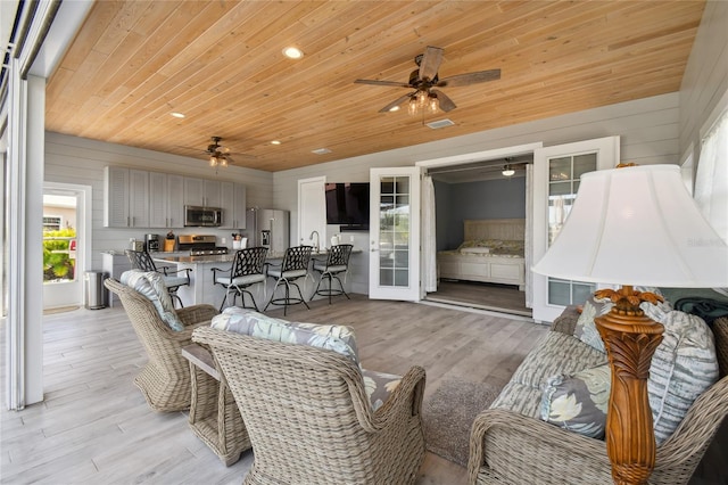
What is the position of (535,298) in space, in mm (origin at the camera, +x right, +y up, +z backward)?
(2291, -754, -4332)

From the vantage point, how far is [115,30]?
2479 mm

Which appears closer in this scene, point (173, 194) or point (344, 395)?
point (344, 395)

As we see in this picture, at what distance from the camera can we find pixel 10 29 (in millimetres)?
2186

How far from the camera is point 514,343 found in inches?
140

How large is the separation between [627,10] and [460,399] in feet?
9.73

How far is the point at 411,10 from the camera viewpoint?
7.31 feet

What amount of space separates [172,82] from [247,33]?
1.33 m

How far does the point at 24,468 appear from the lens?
1670 mm

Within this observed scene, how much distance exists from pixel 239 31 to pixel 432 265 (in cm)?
485

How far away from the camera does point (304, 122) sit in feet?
14.8

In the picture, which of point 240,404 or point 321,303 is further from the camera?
point 321,303

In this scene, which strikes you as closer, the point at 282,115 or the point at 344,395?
the point at 344,395

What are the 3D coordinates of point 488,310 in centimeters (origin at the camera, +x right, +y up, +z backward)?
(192, -104, -499)

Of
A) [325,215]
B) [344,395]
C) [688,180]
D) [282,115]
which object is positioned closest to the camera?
[344,395]

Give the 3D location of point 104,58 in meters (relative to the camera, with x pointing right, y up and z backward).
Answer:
(-2.31, 1.63, -2.88)

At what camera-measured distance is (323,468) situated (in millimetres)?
1232

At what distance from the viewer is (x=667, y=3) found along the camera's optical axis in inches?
85.9

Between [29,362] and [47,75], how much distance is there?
2.04 metres

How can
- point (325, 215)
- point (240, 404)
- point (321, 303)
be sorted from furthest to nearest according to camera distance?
point (325, 215), point (321, 303), point (240, 404)

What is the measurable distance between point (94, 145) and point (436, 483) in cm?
683

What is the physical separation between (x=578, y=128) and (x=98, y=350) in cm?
606

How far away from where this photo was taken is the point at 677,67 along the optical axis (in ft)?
9.86
